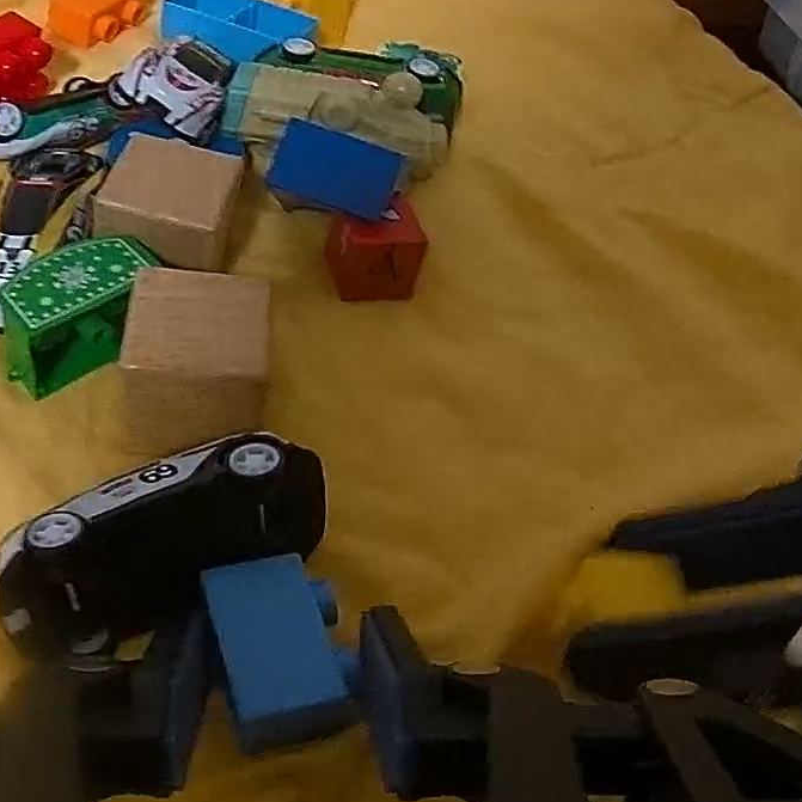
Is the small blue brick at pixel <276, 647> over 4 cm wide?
no
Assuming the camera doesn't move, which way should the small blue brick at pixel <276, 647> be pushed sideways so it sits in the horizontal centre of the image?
right
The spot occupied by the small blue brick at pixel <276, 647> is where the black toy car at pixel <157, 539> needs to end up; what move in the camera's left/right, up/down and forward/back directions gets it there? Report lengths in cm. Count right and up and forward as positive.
[1.9, -1.6, -0.8]
